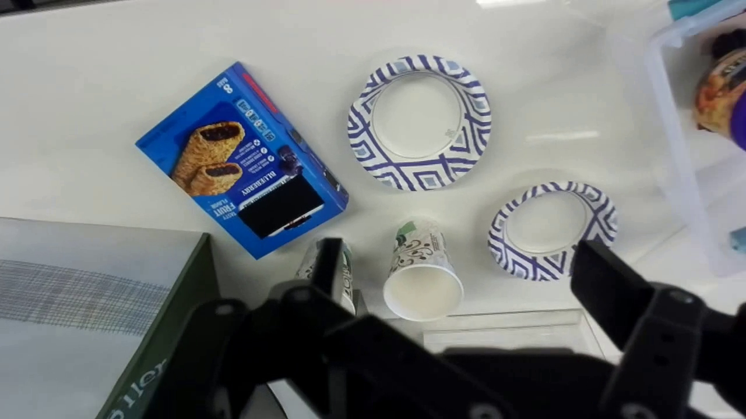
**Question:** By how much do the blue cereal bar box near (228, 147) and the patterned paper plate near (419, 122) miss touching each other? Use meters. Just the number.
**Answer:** 0.036

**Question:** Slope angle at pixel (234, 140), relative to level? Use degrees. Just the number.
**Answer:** 2

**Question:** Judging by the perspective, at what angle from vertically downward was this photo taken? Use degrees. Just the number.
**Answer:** 34

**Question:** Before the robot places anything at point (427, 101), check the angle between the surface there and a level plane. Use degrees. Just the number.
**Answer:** 1

